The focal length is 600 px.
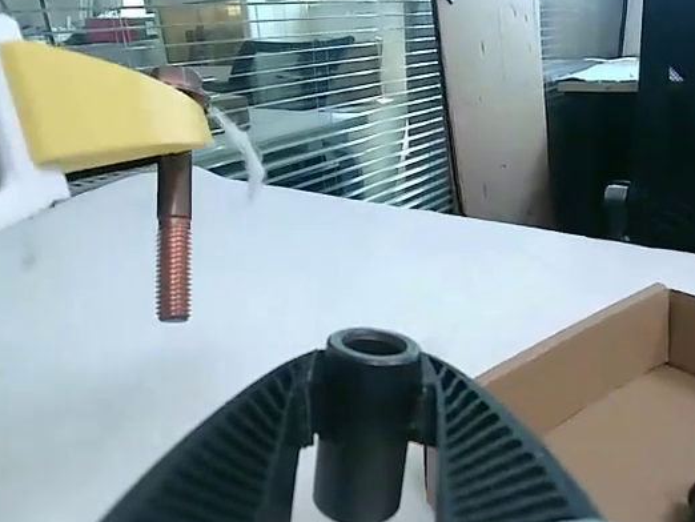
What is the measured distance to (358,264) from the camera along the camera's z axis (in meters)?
0.473

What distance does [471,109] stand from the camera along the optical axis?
1.070 metres

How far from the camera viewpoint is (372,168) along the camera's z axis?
1233mm

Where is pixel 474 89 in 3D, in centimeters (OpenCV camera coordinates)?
(22.7, -30.5, 106.8)

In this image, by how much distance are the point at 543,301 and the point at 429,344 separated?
0.291 ft

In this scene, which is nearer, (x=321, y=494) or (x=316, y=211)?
(x=321, y=494)

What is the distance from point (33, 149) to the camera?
4.67 inches

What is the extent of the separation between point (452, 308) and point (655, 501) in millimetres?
183

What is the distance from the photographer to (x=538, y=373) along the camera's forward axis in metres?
0.236

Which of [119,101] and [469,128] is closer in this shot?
[119,101]

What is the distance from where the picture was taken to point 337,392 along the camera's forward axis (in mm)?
121

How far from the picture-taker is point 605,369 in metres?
0.262

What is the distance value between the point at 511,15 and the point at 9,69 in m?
1.193

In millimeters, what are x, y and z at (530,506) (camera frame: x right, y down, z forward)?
(26, 34, 82)

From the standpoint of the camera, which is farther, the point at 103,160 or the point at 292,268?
the point at 292,268

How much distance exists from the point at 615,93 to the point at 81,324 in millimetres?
1369

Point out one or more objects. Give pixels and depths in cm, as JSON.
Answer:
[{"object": "bolt", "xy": [172, 257], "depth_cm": 17.3}, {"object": "sleeve", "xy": [368, 429], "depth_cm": 12.0}]

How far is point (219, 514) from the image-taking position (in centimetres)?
8.5
